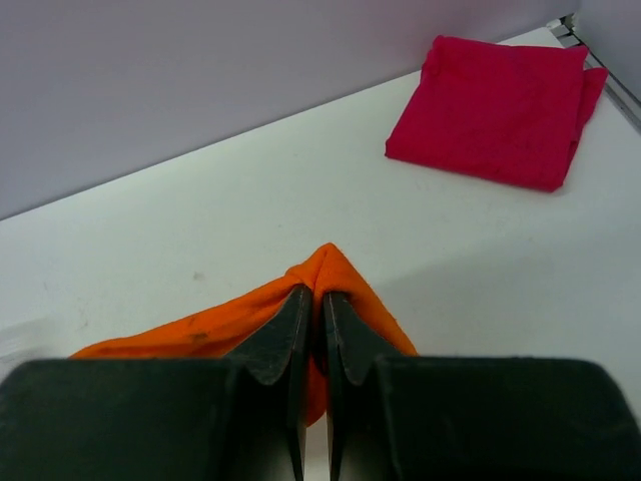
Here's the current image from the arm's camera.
Q: From the camera, how far is the spot at (191, 149)? Give it in mm.
A: ~720mm.
Q: How far is the spot at (501, 196) to the spot at (350, 198)? Give it in mm.
A: ~199mm.
Q: please estimate depth for the spot at (142, 233)
Give it in mm.
A: ~652mm.
